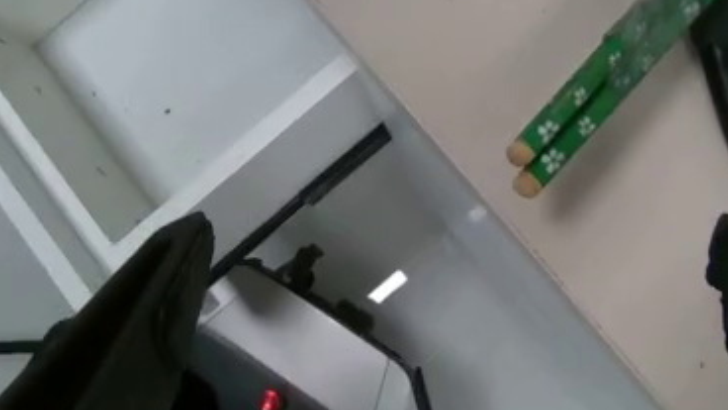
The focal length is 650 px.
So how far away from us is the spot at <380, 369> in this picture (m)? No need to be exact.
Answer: 0.71 m, roughly.
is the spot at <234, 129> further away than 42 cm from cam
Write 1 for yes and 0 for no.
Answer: 1
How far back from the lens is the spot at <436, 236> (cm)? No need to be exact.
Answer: About 93 cm from the camera.
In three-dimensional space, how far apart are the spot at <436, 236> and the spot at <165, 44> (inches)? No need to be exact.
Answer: Estimated: 17 in.
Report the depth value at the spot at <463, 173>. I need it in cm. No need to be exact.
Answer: It's about 18 cm away.
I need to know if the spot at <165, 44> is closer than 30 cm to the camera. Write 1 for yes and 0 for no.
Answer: 0
